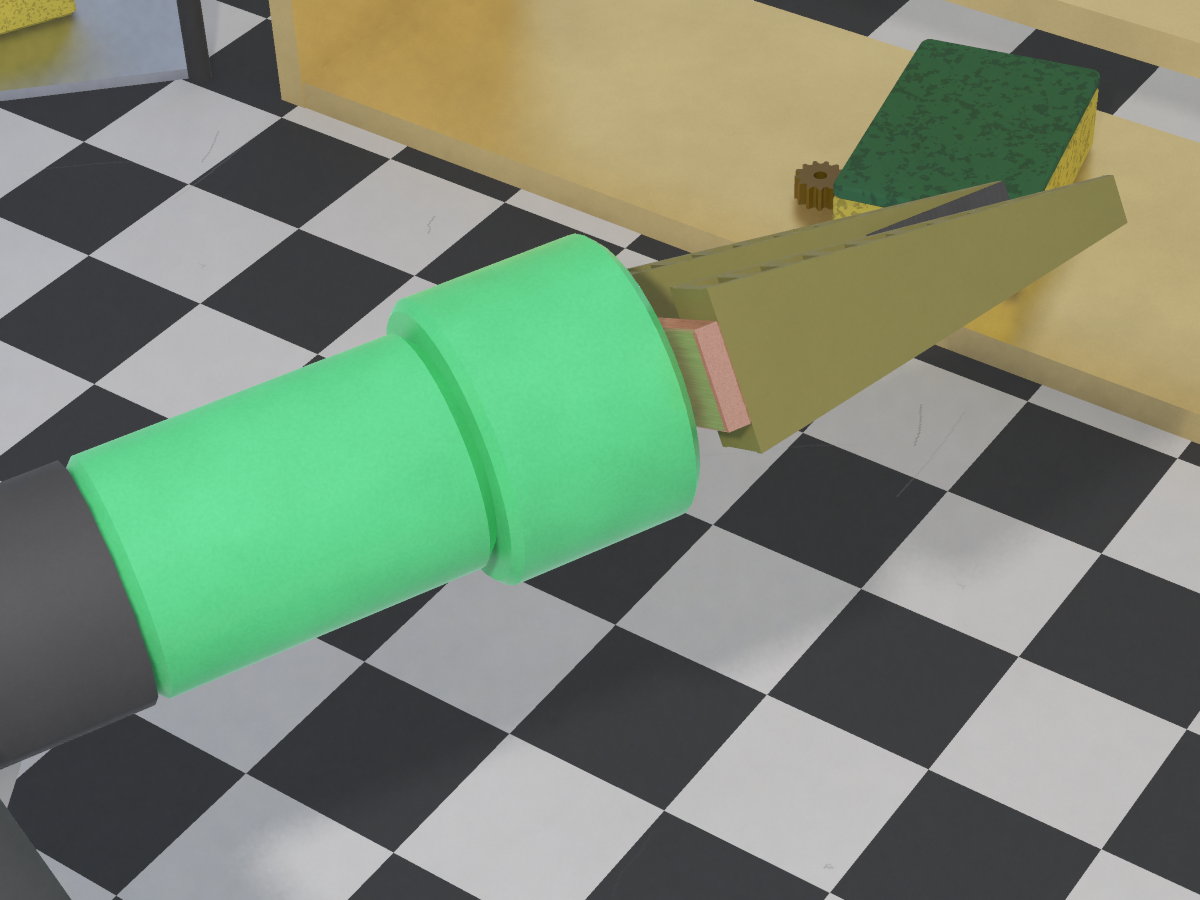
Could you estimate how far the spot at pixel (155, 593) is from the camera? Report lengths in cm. I'd estimate 50.7 cm.
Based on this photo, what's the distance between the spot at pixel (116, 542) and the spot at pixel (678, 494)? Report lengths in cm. Roughly 11.9 cm.
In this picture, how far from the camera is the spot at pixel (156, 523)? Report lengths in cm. Close to 50.9 cm.
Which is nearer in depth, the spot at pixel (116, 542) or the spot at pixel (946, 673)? The spot at pixel (116, 542) is closer to the camera.
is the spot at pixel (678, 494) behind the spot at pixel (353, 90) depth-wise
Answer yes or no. no
